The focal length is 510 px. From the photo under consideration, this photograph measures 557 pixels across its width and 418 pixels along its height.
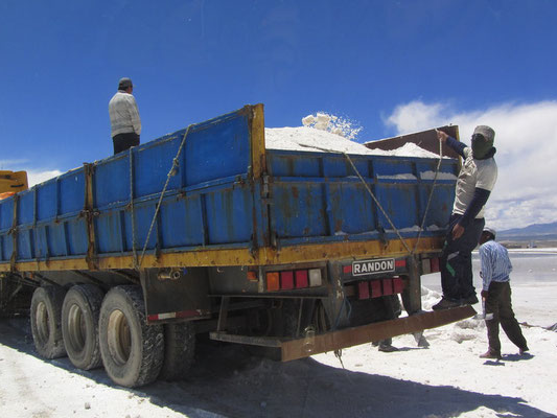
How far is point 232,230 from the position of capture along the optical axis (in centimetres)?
387

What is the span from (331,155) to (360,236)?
0.71 meters

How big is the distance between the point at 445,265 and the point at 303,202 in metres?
1.80

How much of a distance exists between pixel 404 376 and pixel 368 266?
6.57 feet

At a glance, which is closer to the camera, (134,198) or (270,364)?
(134,198)

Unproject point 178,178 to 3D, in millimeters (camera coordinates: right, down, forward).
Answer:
(-890, -274, 4440)

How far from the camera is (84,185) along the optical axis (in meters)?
5.74

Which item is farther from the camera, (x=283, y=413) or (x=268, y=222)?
(x=283, y=413)

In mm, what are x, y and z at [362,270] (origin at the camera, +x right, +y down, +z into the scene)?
(685, 504, 4222)

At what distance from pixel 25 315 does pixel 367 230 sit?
9607 millimetres

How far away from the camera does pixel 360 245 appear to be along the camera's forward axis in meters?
4.17

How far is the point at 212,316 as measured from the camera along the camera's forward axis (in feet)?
17.1

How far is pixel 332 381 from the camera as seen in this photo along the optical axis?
5393 mm

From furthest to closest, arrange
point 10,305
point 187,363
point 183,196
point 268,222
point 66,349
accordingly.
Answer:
1. point 10,305
2. point 66,349
3. point 187,363
4. point 183,196
5. point 268,222

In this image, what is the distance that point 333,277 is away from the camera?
13.1ft

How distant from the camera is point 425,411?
4.45 m

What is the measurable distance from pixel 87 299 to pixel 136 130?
2.21 meters

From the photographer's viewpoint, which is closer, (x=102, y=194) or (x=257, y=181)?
(x=257, y=181)

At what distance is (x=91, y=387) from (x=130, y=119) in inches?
128

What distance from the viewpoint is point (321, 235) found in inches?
156

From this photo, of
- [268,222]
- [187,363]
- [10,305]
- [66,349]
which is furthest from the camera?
[10,305]

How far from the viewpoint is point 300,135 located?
5.29 m

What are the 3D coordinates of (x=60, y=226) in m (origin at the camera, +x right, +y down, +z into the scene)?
(-2.78, 0.22, 6.28)
